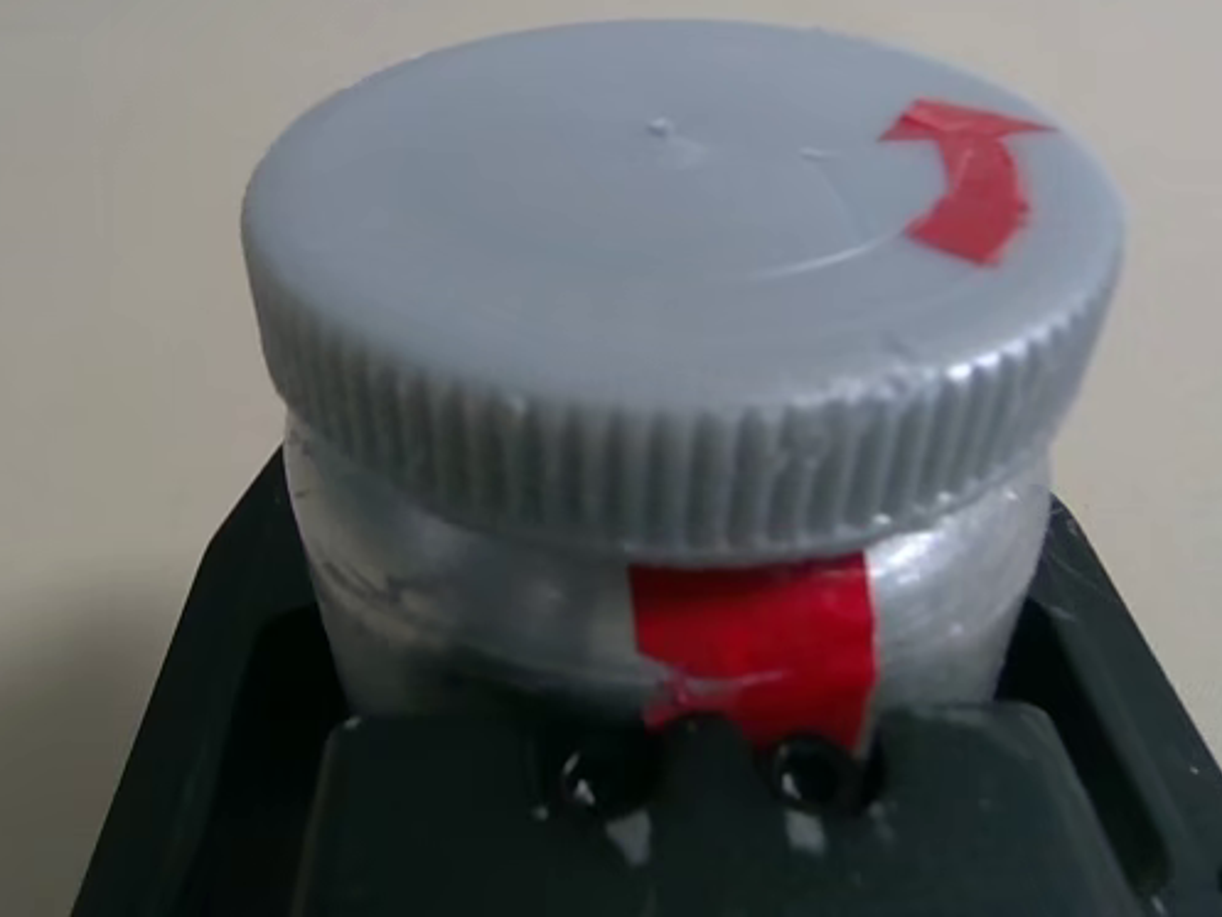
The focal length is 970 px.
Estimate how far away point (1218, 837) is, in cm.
6.1
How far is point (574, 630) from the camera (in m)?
0.063
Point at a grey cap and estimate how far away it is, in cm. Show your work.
Pixel: (662, 291)
Edges: (254, 293), (1110, 293)
Span in pixels = 1110 - 254 = 856 px
Physical span: about 5.5 cm
Depth = focal length * physical span / span in pixels = 970 * 5.5 / 856 = 6.2 cm
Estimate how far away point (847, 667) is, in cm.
6.3
